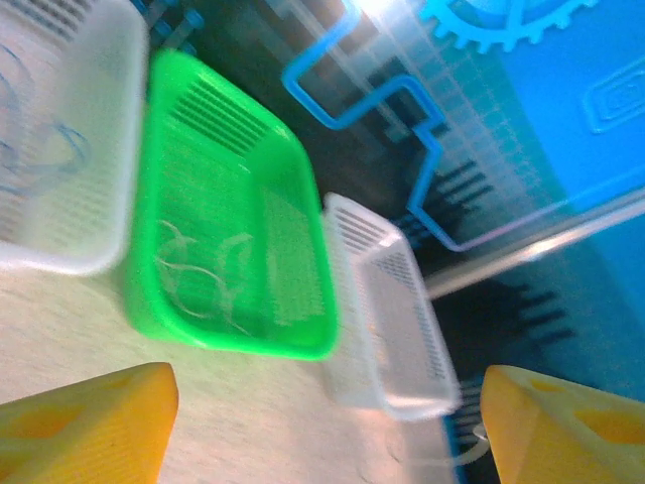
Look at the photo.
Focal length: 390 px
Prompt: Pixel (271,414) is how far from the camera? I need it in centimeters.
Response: 47.3 cm

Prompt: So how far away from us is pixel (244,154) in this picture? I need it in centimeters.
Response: 62.8 cm

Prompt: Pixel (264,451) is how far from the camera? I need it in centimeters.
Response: 44.1 cm

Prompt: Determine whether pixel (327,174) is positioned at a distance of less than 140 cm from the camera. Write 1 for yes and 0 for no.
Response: 1

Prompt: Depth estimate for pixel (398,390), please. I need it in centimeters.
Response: 69.6 cm

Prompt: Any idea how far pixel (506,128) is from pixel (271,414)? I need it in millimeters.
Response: 581 mm

